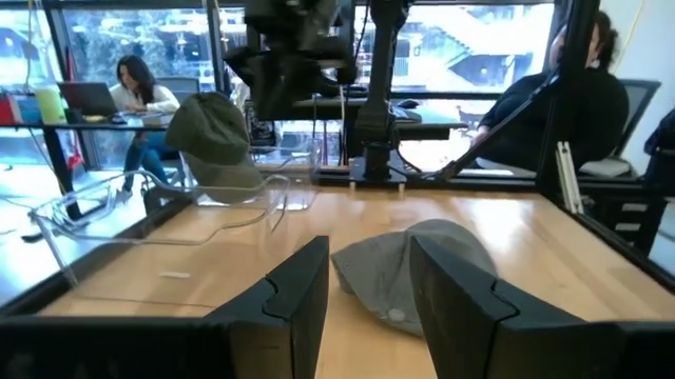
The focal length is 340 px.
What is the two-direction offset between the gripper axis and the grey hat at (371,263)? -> Right 0.023 meters / down 0.145 meters
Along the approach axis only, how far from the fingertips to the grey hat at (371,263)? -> Roughly 0.228 meters
